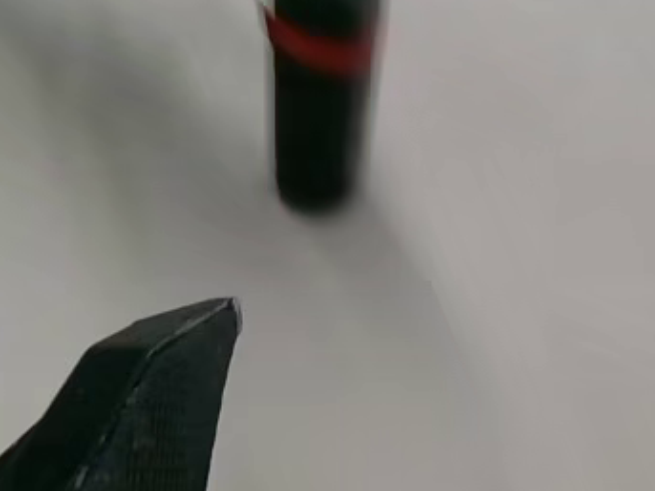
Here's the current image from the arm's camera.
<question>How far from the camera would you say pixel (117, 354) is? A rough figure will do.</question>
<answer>Roughly 3 inches</answer>
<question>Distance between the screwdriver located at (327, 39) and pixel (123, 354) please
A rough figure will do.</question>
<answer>Roughly 6 inches</answer>
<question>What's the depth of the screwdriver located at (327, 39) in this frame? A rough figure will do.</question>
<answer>Roughly 9 inches</answer>
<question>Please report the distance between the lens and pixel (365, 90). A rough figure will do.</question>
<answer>Roughly 10 inches</answer>
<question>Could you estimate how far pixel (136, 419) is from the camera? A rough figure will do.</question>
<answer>Roughly 3 inches</answer>
